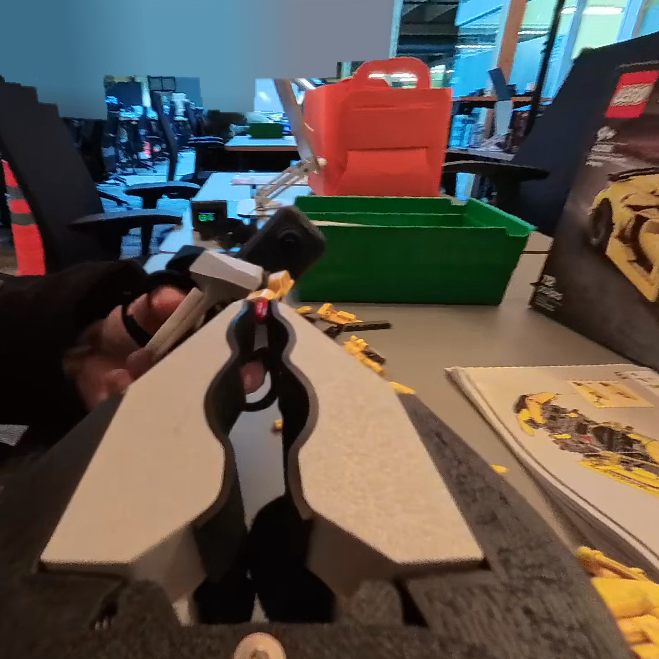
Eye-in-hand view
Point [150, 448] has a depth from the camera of 7.7 centimeters.
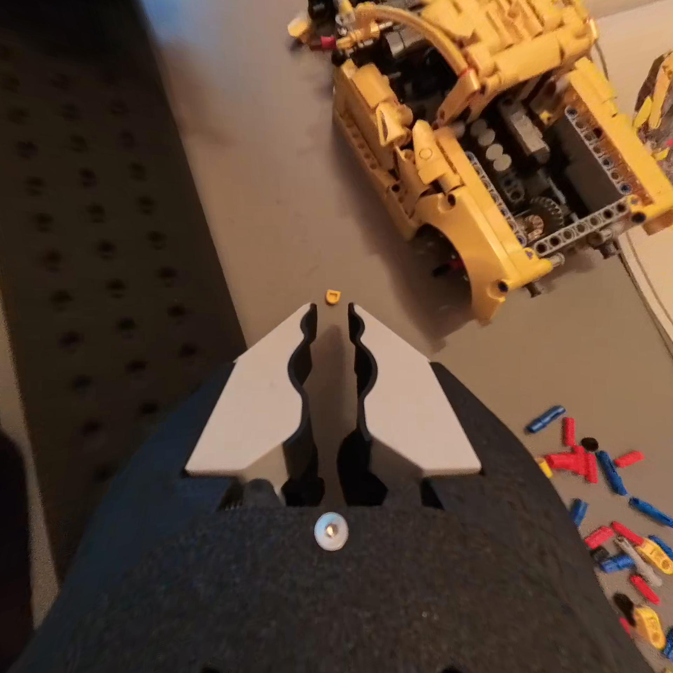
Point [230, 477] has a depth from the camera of 6.3 centimeters.
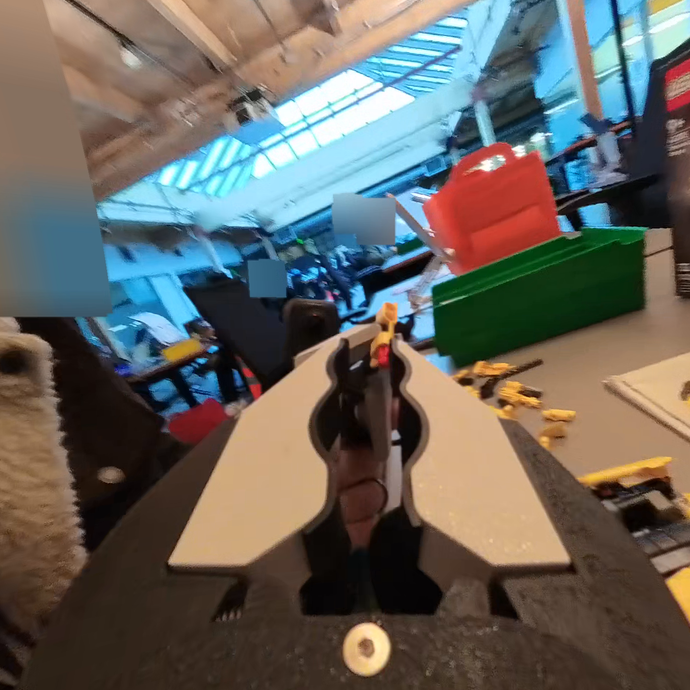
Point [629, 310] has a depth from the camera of 50.1 centimeters.
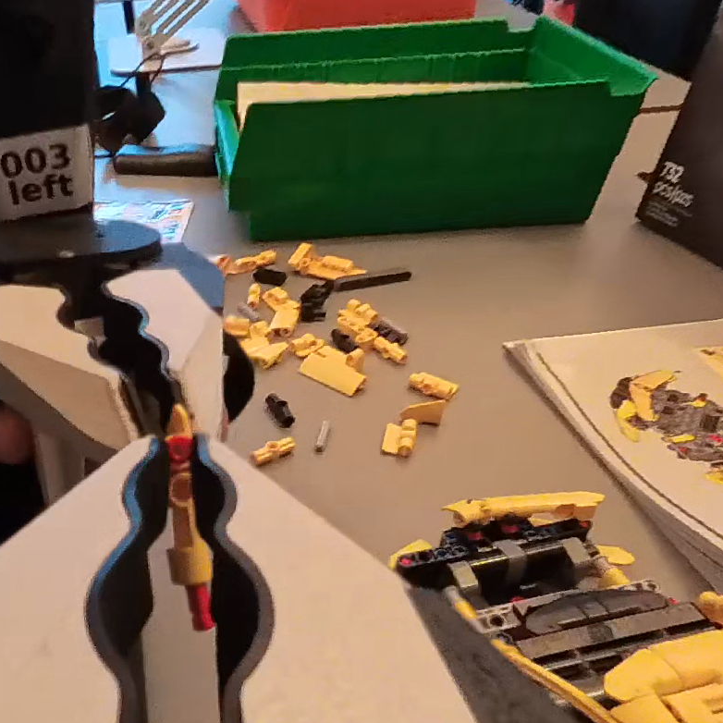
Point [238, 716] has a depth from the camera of 7.1 centimeters.
